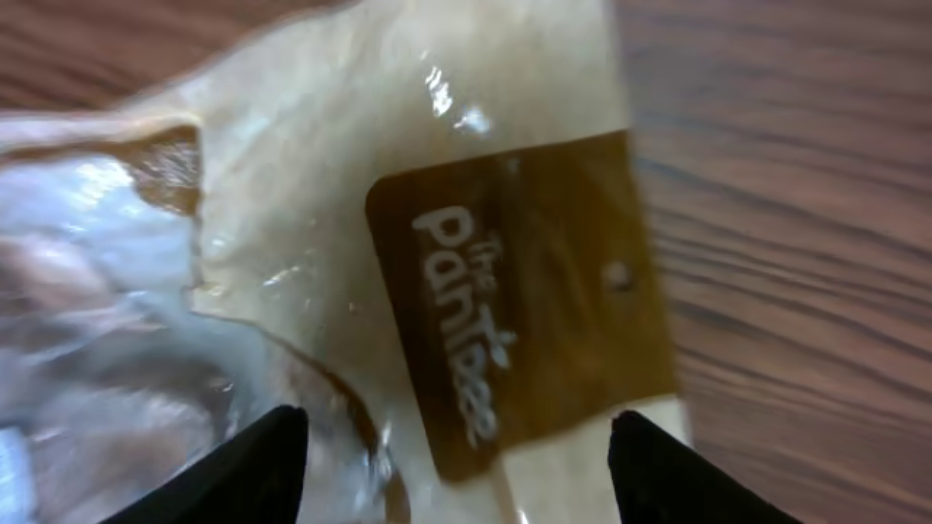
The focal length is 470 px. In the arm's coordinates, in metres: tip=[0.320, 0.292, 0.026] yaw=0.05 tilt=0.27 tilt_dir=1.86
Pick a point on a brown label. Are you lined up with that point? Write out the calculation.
Brown label: at (508, 291)
Where the gripper would land: (468, 377)
Gap right in the picture ≈ 0.009 m
Gap up in the picture ≈ 0.023 m
Picture right, in the arm's axes = (cos(yaw), sin(yaw)) = (cos(0.05), sin(0.05)) = (0.999, 0.050)
Picture up, in the arm's axes = (-sin(yaw), cos(yaw)) = (-0.050, 0.999)
Move = gap right × picture right + gap up × picture up = 0.009 × (0.999, 0.050) + 0.023 × (-0.050, 0.999) = (0.008, 0.023) m
New position = tip + move = (0.320, 0.292) + (0.008, 0.023) = (0.328, 0.315) m
Distance to move = √(0.008² + 0.023²) = 0.024 m
Lined up (within 0.02 m)? 0.024 ≥ 0.02, so no
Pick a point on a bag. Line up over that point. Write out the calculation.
Bag: at (481, 189)
Where the gripper would land: (468, 377)
Gap right in the picture ≈ 0.002 m
Gap up in the picture ≈ 0.048 m
Picture right, in the arm's axes = (cos(yaw), sin(yaw)) = (cos(0.05), sin(0.05)) = (0.999, 0.050)
Picture up, in the arm's axes = (-sin(yaw), cos(yaw)) = (-0.050, 0.999)
Move = gap right × picture right + gap up × picture up = 0.002 × (0.999, 0.050) + 0.048 × (-0.050, 0.999) = (0.000, 0.048) m
New position = tip + move = (0.320, 0.292) + (0.000, 0.048) = (0.320, 0.340) m
Distance to move = √(0.000² + 0.048²) = 0.048 m
Lined up already (within 0.02 m)? 0.048 ≥ 0.02, so no
